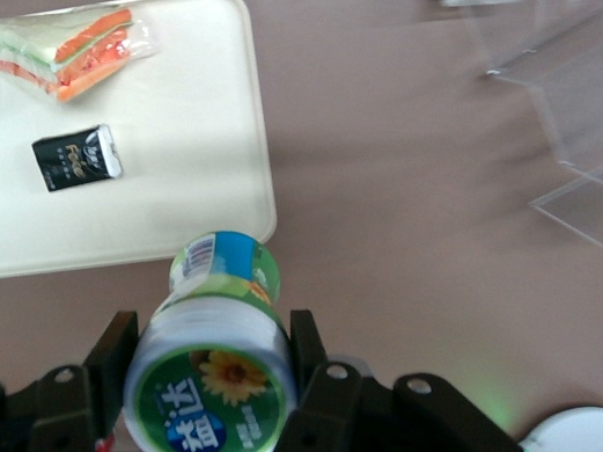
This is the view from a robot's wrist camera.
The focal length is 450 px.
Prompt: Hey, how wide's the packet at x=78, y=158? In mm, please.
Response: 50 mm

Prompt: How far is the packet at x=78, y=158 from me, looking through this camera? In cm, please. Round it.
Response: 44 cm

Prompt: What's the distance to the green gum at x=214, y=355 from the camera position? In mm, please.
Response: 128 mm

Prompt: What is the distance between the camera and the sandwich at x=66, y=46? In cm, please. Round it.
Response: 35 cm

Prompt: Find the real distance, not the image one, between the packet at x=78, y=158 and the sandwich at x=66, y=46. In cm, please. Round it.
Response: 12 cm

